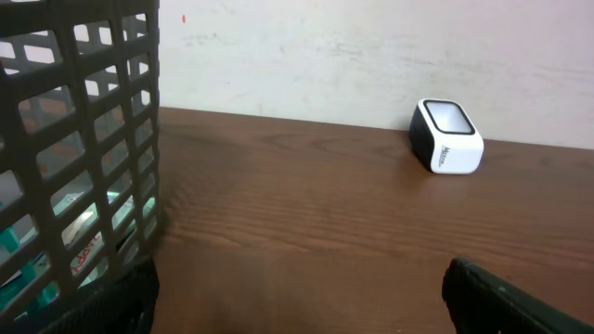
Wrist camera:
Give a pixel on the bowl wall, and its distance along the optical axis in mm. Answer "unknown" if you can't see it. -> unknown
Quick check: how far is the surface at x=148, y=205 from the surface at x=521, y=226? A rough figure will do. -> Approx. 443 millimeters
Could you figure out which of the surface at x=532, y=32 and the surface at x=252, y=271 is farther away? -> The surface at x=532, y=32
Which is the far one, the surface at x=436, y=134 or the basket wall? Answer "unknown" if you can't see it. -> The surface at x=436, y=134
